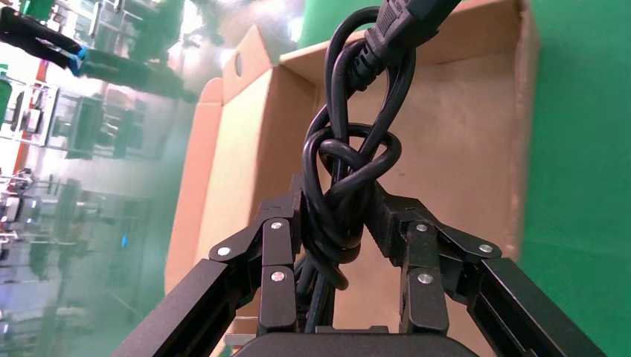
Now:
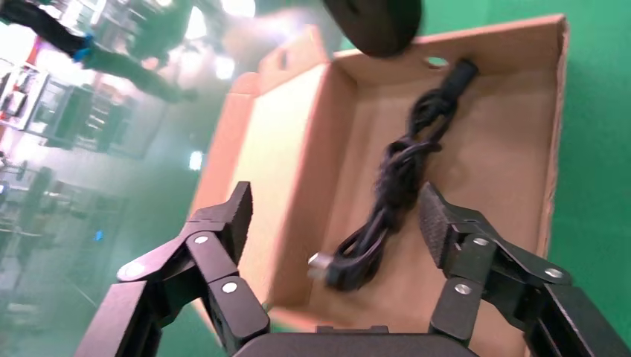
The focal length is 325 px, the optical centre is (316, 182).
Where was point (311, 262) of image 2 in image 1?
hidden
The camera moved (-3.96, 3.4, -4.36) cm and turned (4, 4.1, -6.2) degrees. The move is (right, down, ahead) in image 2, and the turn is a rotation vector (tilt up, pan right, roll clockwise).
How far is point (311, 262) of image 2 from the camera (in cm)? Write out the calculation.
Match in image 1: hidden, so can't triangulate
Estimated depth ≈ 32.2 cm
